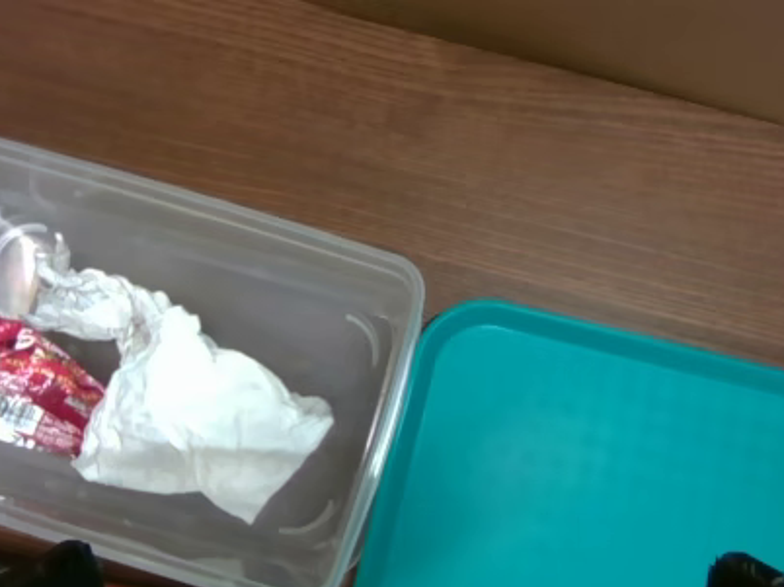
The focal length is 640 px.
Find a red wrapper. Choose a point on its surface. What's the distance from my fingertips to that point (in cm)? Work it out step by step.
Where the fingertips would meet: pixel (399, 577), depth ≈ 9.5 cm
Red wrapper: pixel (38, 392), depth ≈ 38.1 cm
Forward = object depth − fingertip depth = 38.1 − 9.5 = 28.6 cm
Right of the fingertips ≈ -22.1 cm
Down from the fingertips ≈ -0.9 cm
Total distance = √(forward² + right² + down²) = √(28.6² + (-22.1)² + (-0.9)²) = 36.2 cm
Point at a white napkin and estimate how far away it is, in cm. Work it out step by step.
Pixel: (201, 428)
Edge pixels: (92, 480), (199, 321)
Size in pixels = √((199 − 92)² + (480 − 321)²) = 192 px
True size ≈ 10.7 cm
Distance from the camera = focal length × true size ÷ size in pixels = 640 × 10.7 ÷ 192 = 35.7 cm
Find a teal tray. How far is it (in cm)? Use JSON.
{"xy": [613, 455], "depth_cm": 41.2}
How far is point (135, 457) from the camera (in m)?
0.364
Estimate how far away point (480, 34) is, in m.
0.451
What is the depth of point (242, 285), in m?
0.427
